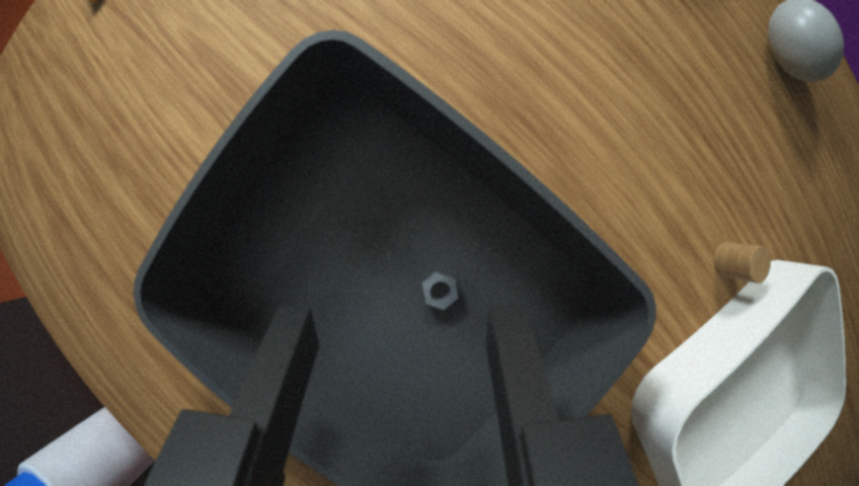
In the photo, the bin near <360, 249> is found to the left of the gripper.
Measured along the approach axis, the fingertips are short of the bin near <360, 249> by 72 mm.
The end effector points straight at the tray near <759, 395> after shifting 271 mm to the right and 124 mm down.
